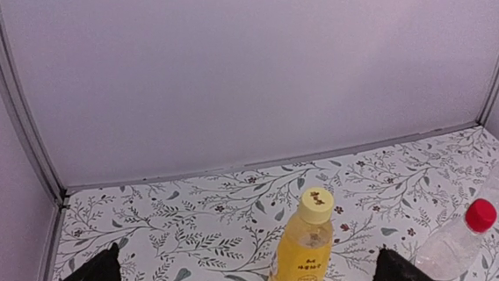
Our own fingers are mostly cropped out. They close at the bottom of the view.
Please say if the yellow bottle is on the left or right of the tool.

right

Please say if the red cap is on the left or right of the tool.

right

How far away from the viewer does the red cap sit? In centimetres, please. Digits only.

21.3

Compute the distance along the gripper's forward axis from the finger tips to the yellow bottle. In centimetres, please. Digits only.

12.0

